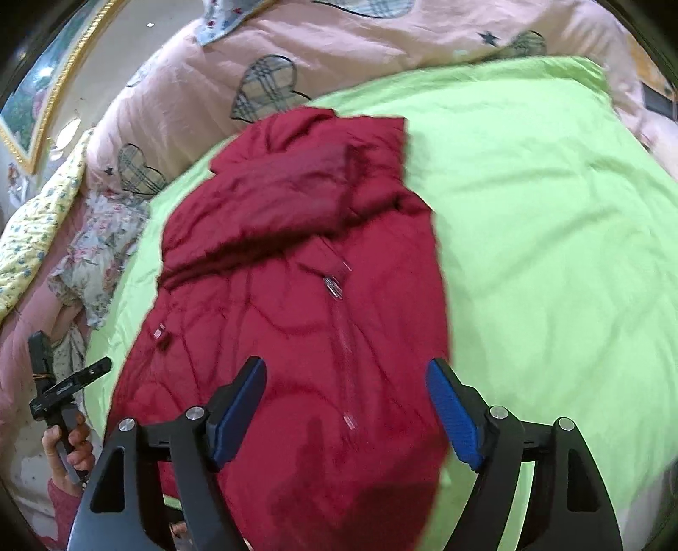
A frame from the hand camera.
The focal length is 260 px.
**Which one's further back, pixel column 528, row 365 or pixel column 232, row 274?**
Pixel column 232, row 274

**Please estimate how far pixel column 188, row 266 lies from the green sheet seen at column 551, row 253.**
43.1cm

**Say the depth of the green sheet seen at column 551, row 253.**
18.9cm

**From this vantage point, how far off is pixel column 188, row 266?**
31.7cm

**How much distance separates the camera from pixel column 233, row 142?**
40.6cm

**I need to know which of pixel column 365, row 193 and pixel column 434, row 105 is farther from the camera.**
Pixel column 434, row 105

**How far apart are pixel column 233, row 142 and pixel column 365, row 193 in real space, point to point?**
32.5cm

